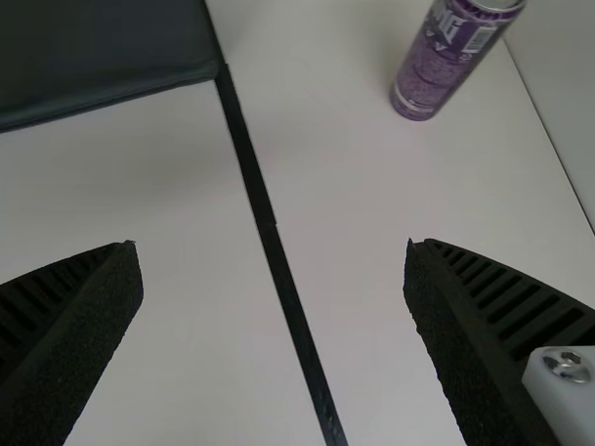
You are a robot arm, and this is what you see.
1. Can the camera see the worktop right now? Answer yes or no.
Yes
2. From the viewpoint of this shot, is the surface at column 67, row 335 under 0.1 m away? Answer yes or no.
Yes
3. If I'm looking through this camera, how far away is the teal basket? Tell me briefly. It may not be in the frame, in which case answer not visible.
not visible
